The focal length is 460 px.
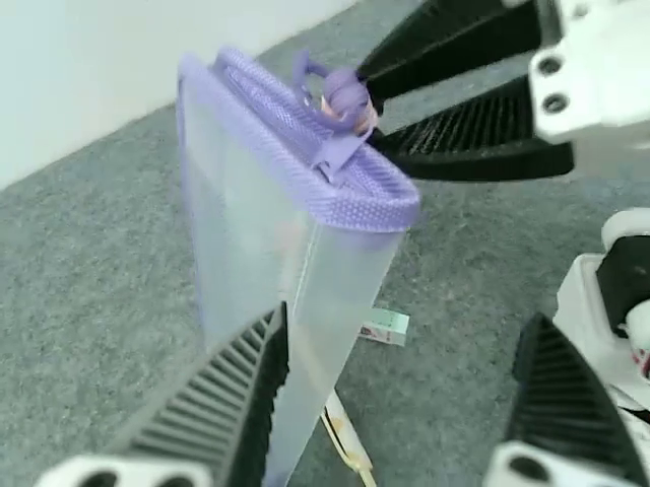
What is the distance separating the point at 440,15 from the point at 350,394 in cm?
22.3

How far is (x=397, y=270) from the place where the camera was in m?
0.358

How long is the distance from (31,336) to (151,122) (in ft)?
0.960

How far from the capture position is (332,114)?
142mm

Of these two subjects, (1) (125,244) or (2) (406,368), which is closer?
(2) (406,368)

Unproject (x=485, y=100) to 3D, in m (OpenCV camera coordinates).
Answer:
(0.047, -0.041, 0.132)

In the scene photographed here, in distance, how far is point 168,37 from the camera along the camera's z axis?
1.772ft

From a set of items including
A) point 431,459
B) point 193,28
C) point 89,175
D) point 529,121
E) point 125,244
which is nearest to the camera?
point 529,121

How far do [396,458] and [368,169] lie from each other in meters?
0.199

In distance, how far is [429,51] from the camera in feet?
0.476

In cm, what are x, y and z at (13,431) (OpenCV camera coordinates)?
(-19.8, 12.1, 29.3)

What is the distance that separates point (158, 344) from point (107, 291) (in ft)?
0.246

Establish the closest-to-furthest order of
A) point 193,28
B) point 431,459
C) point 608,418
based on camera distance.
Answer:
point 608,418, point 431,459, point 193,28

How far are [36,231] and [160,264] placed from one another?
0.139m

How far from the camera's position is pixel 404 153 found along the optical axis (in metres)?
0.138

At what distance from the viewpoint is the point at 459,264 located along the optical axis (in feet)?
1.171

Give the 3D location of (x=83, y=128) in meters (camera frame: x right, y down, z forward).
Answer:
(-0.267, -0.129, 0.514)

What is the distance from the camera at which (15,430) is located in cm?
29.3

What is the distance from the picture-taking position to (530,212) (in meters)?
0.388

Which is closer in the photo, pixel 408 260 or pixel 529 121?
pixel 529 121

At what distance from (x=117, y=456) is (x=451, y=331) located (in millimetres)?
272

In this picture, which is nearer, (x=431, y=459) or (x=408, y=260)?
(x=431, y=459)

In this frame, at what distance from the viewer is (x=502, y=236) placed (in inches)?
14.64
